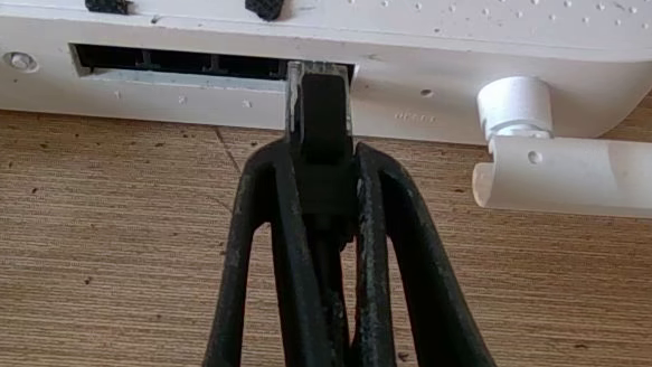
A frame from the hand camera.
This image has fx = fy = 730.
depth reading for the surface at (x=132, y=281): 5.5 inches
depth at the surface at (x=597, y=55): 5.3 inches
the surface at (x=573, y=181) camera depth: 5.3 inches
depth to the surface at (x=616, y=21): 5.4 inches
